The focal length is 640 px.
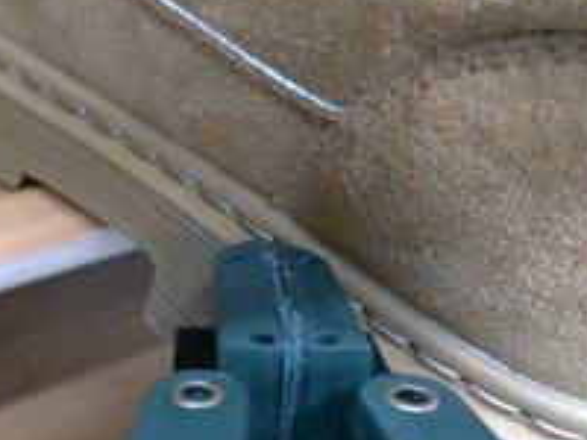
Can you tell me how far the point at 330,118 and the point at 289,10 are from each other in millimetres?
20

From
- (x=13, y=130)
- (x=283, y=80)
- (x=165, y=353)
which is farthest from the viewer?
(x=165, y=353)

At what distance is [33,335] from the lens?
0.327 metres

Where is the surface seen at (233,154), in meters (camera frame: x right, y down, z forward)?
(-0.012, -0.013, 0.125)

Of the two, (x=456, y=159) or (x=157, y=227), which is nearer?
(x=456, y=159)

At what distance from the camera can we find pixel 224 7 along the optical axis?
11.8 centimetres

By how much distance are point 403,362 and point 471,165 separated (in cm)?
3.3

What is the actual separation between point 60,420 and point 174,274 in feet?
0.666

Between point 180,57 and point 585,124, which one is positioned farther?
point 180,57

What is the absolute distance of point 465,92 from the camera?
10.5 cm

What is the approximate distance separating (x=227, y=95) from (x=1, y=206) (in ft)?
0.187

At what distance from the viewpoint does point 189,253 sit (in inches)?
5.02

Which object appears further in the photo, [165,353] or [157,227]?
[165,353]

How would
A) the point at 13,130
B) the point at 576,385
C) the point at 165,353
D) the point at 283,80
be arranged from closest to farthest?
the point at 576,385 → the point at 283,80 → the point at 13,130 → the point at 165,353

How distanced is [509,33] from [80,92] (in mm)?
87

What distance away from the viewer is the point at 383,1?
105 millimetres

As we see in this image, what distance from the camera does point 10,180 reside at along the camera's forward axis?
14.3 centimetres

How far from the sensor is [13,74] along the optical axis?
0.139 m

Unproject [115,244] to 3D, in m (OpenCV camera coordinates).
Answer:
(-0.040, 0.006, 0.139)

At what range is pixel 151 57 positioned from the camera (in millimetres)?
128

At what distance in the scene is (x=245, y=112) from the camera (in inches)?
4.91

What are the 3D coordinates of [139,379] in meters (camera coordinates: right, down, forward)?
(-0.082, 0.085, 0.325)

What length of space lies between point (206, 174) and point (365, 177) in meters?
0.030
